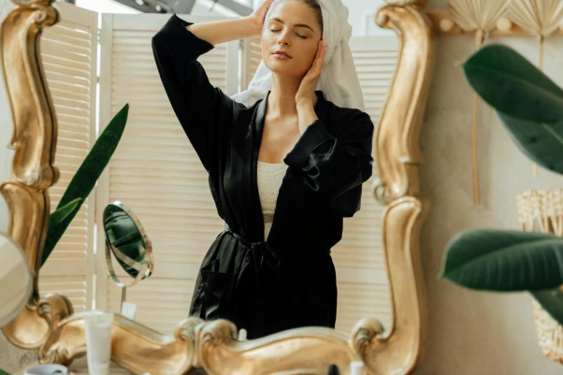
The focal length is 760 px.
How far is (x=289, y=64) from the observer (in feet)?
4.09

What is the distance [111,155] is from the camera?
1.37 meters

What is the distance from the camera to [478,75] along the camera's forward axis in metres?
0.87

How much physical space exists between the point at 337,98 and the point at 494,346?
474mm

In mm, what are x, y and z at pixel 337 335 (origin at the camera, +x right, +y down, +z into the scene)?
(89, 237, 1233)

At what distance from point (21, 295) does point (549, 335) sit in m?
0.81

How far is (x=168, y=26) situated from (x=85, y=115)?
233mm

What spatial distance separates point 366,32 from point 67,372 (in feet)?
2.58

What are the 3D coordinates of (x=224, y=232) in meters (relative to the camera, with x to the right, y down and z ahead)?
(-0.10, 0.08, 1.30)

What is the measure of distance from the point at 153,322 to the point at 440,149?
58cm

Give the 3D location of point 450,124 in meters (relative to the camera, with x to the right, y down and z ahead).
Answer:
(0.27, -0.10, 1.25)

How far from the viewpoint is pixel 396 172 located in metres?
1.21

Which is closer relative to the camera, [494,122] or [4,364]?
[494,122]

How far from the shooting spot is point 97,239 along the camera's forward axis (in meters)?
1.41

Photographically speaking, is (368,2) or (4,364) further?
(4,364)

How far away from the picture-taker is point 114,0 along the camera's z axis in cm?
138

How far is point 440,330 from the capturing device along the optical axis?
127cm

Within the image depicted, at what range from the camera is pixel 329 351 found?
48.4 inches

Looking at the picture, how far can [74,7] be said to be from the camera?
4.61 feet

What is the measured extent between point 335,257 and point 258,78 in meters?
0.32
